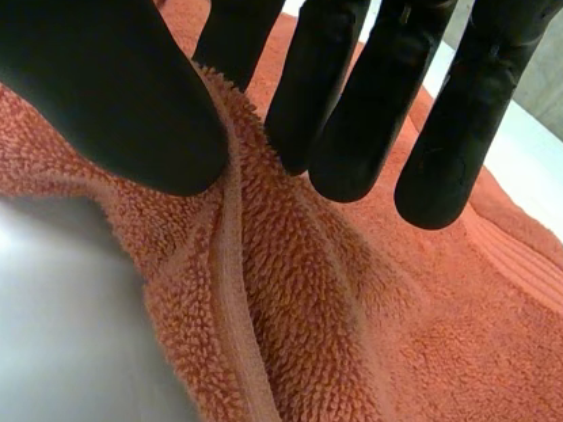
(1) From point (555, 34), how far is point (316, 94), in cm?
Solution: Somewhere around 60 cm.
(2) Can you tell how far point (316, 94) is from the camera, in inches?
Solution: Close to 5 in.
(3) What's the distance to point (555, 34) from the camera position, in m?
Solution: Depth: 0.62 m.
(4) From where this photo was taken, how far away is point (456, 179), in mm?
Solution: Maybe 118 mm.
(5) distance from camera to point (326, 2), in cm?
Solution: The depth is 13 cm.
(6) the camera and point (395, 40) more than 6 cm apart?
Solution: Yes
